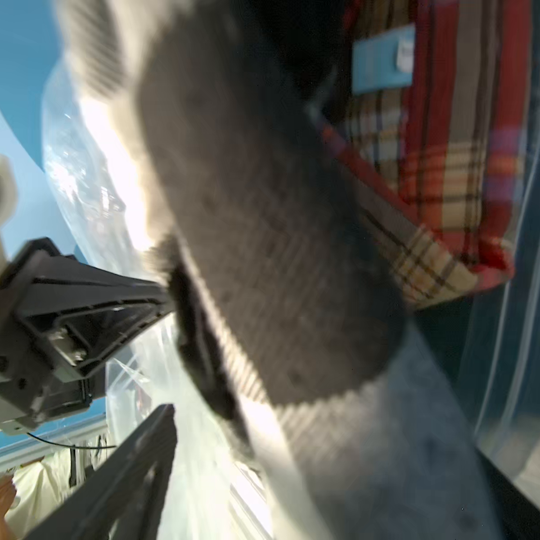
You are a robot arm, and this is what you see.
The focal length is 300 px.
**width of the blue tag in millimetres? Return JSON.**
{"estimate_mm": 24}

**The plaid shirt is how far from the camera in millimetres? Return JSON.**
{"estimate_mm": 106}

